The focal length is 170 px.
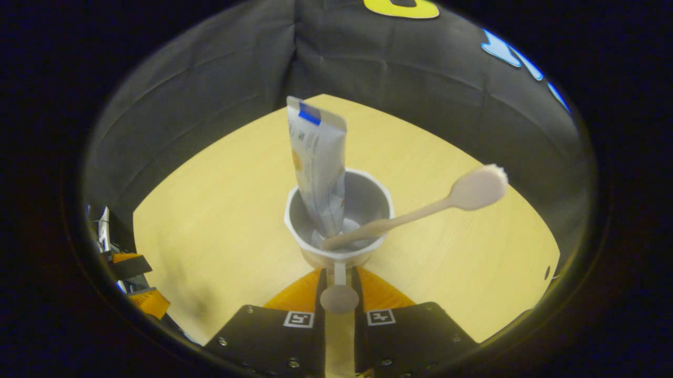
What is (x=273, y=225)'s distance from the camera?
246mm

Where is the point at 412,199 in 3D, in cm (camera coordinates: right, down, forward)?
(12.6, -1.0, 25.3)

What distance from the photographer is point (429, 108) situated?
0.38 meters

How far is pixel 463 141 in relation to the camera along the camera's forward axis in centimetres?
35.4

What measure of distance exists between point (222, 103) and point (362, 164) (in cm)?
94.2

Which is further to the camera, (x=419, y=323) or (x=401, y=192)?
(x=401, y=192)

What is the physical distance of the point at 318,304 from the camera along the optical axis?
0.295 ft

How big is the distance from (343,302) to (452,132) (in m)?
0.53

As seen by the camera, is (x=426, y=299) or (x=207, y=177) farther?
(x=207, y=177)

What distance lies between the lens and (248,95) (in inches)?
29.48

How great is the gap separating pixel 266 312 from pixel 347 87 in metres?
0.77

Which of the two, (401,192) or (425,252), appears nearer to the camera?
(425,252)

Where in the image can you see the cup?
(368, 199)

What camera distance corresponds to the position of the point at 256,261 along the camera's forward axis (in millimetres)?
214

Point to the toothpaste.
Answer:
[318,163]

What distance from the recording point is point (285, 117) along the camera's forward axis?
17.04 inches

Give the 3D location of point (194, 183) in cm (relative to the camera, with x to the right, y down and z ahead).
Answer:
(-32.3, -5.8, 30.5)

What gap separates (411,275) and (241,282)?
231 mm

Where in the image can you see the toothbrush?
(479,188)

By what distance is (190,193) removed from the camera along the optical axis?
0.944 ft
